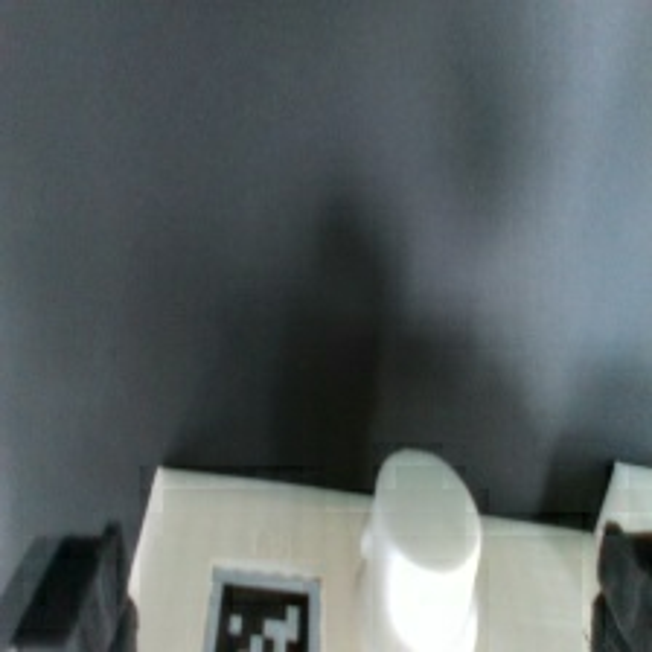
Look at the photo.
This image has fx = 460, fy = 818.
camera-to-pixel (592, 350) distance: 11.3 cm.
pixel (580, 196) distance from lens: 10.2 cm.
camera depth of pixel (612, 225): 10.4 cm.
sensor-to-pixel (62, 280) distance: 10.4 cm.
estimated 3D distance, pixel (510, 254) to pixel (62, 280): 10.1 cm.
